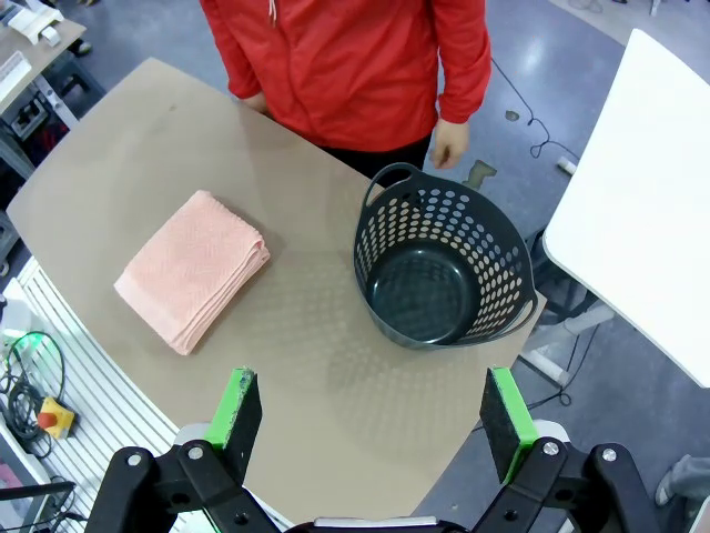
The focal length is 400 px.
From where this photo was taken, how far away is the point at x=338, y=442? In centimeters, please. The depth is 63.0cm.
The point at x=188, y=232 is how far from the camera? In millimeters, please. The depth is 691mm.
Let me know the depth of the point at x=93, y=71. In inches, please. The point at x=93, y=71 sits about 83.5in away.
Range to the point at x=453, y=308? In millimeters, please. 703mm.
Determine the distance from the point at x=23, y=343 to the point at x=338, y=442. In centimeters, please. The distance is about 86.5cm.
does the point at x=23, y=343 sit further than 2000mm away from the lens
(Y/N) N
